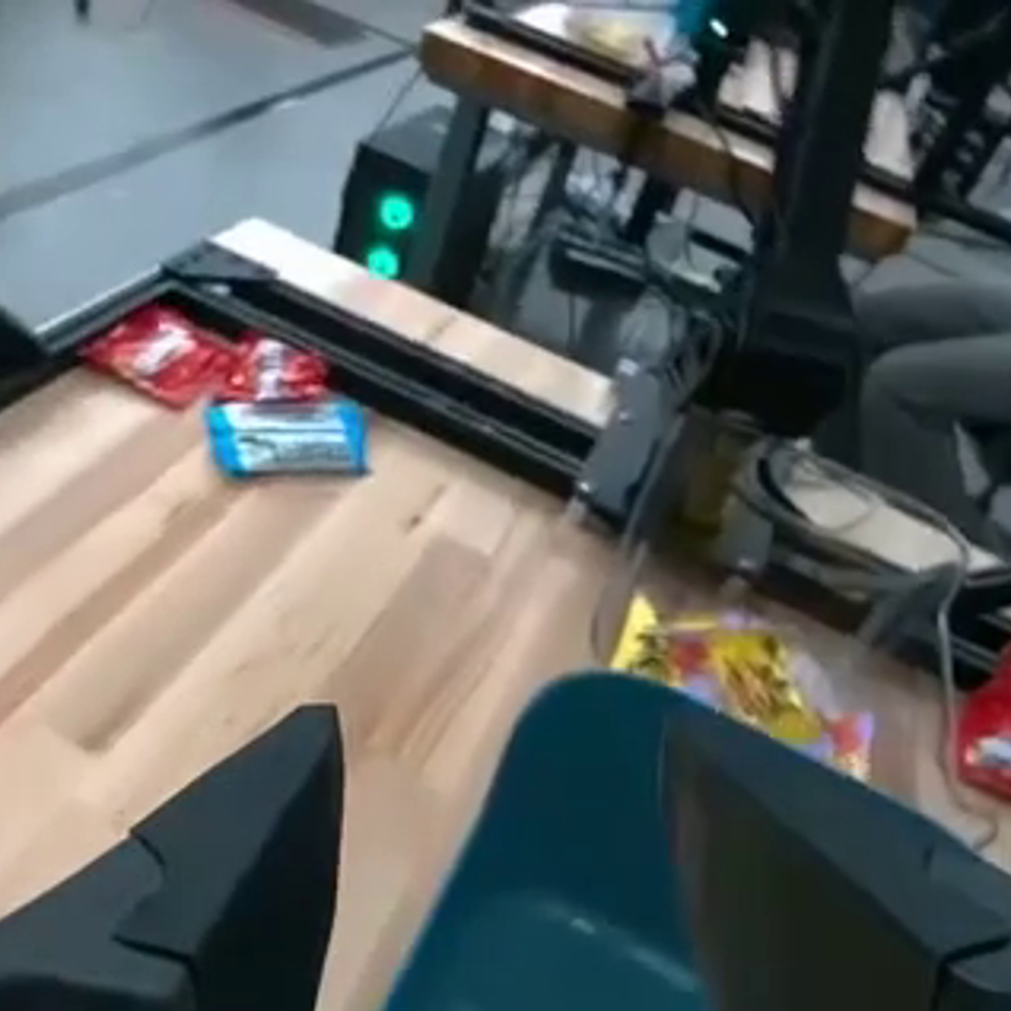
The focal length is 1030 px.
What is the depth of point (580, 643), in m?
0.57
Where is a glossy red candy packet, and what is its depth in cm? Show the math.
Position in the image: (154, 348)
Endpoints: (115, 327), (215, 383)
Size in the image = sqrt((215 - 115)^2 + (383 - 327)^2) = 115 px
Physical size ≈ 7.4 cm
Depth = focal length * physical size / size in the image = 1030 * 7.4 / 115 = 66.3 cm
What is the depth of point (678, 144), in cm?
155.0
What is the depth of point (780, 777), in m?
0.09
